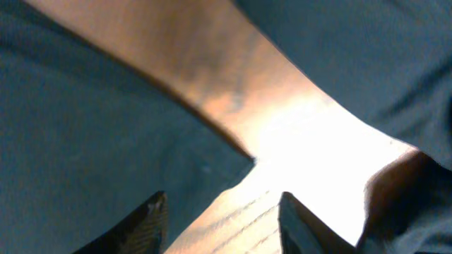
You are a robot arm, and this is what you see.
Suppose the image is mirrored so that its left and right trade places. Is the dark cloth at pixel (369, 46) then on the left or right side?
a. left
b. right
-> a.
Which side border of the image, right or left, has more space between it and the dark fabric at pixel (104, 144)?
a. left
b. right
-> b.
